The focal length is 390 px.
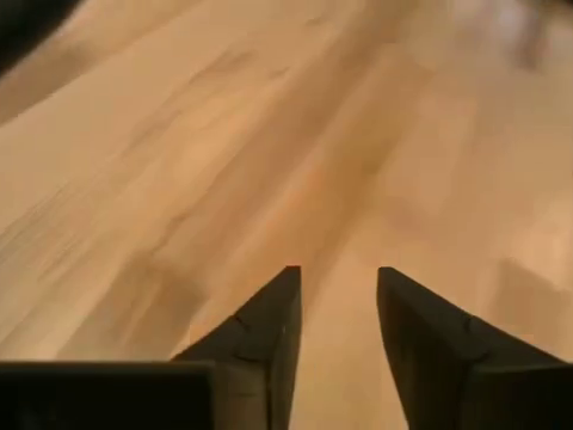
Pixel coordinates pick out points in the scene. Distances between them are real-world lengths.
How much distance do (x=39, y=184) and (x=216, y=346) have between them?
17.8 centimetres

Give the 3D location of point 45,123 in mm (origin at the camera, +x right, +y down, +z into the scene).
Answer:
(-130, -50, 216)

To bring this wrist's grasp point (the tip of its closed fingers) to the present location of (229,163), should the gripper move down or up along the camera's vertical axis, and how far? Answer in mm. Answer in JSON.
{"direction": "up", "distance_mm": 51}

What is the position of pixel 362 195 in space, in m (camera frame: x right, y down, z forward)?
(0.048, -0.012, 0.243)

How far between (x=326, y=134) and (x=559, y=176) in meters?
0.203

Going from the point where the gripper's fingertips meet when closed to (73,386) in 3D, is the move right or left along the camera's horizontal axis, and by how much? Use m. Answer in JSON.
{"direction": "left", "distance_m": 0.036}

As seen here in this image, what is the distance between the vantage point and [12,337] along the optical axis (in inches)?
6.33

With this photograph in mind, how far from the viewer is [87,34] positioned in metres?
0.258

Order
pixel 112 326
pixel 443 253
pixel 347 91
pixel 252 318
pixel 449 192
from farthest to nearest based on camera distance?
pixel 347 91 > pixel 449 192 > pixel 443 253 > pixel 112 326 > pixel 252 318

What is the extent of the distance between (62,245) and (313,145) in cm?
15.3

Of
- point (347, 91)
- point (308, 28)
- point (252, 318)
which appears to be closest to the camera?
point (252, 318)

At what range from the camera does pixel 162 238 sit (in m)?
0.198

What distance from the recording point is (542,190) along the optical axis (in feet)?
0.953

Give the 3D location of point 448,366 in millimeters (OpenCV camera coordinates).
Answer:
(28, 26, 64)

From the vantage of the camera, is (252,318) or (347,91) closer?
(252,318)

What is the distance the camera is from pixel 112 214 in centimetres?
19.8

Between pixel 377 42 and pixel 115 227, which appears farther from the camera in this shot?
pixel 377 42

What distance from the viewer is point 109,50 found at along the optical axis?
0.837ft

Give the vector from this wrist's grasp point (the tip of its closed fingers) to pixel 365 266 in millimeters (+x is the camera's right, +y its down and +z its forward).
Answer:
(29, 9, 109)

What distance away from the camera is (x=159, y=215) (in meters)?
0.204

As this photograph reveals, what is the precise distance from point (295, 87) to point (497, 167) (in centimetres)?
16.6

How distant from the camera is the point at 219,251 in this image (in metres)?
0.201

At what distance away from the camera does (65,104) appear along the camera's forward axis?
226 mm

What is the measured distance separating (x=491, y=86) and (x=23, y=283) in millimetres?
382

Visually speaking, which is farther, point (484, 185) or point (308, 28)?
point (308, 28)

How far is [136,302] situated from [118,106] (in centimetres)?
12.1

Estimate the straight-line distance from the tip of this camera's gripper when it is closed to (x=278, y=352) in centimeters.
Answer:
4.6
